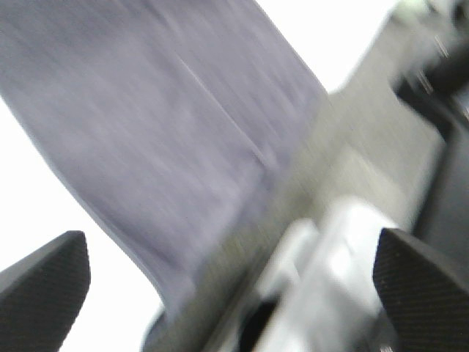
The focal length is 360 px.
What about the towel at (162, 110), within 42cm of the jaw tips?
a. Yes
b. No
a

